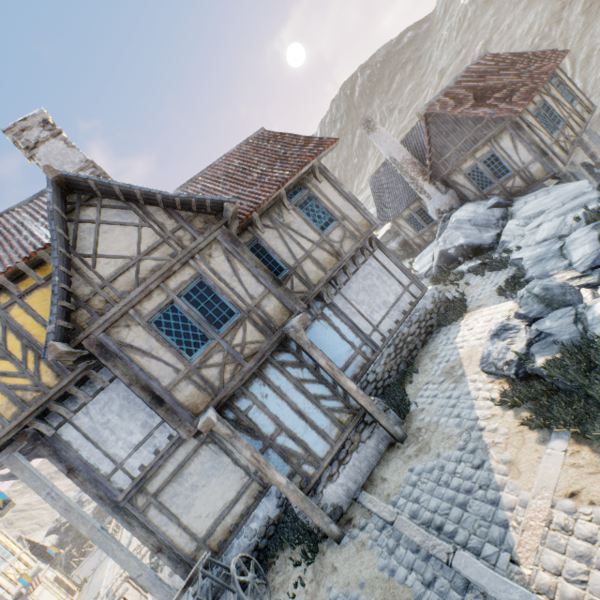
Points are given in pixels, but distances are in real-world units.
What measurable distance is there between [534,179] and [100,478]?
19.1 m

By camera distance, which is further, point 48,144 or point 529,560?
point 48,144

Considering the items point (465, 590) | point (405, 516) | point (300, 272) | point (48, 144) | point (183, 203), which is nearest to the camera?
point (465, 590)

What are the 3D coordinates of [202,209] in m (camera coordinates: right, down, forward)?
(-2.48, -2.29, 7.59)

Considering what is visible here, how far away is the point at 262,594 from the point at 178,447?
404cm

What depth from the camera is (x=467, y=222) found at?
13.0m

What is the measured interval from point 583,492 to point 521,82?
16.7 m

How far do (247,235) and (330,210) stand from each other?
2948 mm

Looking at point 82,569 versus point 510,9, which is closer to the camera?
point 82,569

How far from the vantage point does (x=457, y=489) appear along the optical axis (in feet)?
17.7

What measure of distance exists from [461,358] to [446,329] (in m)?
1.96

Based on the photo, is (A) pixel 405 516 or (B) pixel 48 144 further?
(B) pixel 48 144

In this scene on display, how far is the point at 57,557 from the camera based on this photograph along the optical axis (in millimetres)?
23359

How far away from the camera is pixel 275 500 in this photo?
28.2 ft

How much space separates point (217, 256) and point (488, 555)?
741 cm

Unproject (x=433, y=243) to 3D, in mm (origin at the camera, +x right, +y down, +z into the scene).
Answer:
(7960, -3379, 17875)

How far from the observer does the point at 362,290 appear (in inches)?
408

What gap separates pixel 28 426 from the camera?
751cm

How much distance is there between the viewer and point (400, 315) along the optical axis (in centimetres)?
1056

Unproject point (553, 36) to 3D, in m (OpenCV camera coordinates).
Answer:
(32.49, -33.81, 38.44)

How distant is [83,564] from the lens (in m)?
30.6

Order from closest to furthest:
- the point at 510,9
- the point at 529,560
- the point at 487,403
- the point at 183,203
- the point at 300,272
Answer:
the point at 529,560, the point at 487,403, the point at 183,203, the point at 300,272, the point at 510,9

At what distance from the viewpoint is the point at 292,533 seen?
7629 mm
